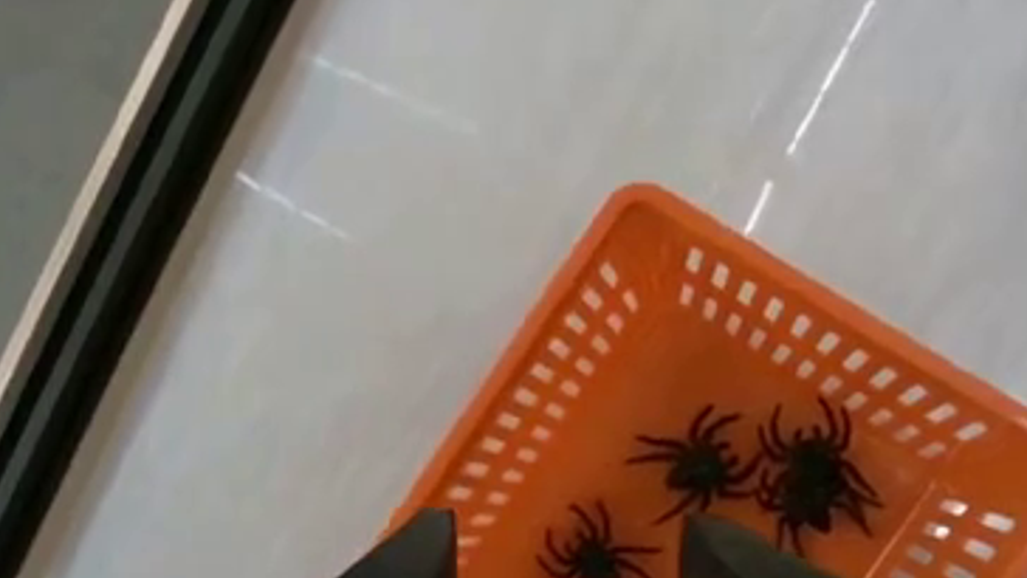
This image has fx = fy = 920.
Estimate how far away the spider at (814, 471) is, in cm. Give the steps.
Actual size ≈ 2.4 cm
Endpoints: (757, 492), (848, 460)
Apparent size = sqrt((848 - 757)^2 + (492 - 460)^2) = 96 px
Distance from the camera = focal length * actual size / apparent size = 920 * 2.4 / 96 = 23.0 cm
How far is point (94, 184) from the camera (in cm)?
28.7
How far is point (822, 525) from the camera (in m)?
0.232
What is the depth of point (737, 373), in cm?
24.1
